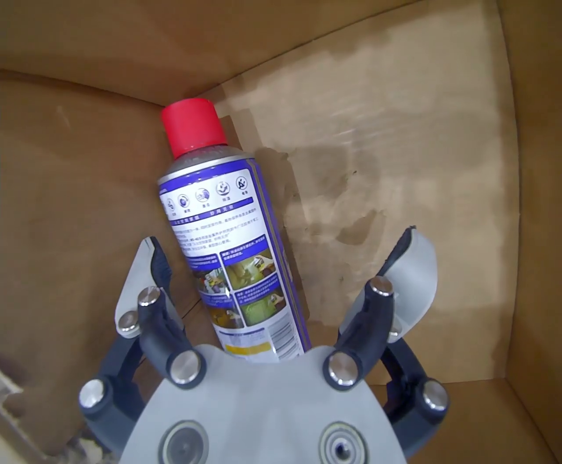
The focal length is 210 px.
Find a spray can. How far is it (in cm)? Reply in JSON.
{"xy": [228, 228], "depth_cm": 11.1}
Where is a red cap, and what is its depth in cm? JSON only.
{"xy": [193, 126], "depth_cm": 11.4}
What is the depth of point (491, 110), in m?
0.11
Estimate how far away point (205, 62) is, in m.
0.12
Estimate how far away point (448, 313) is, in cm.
15.2
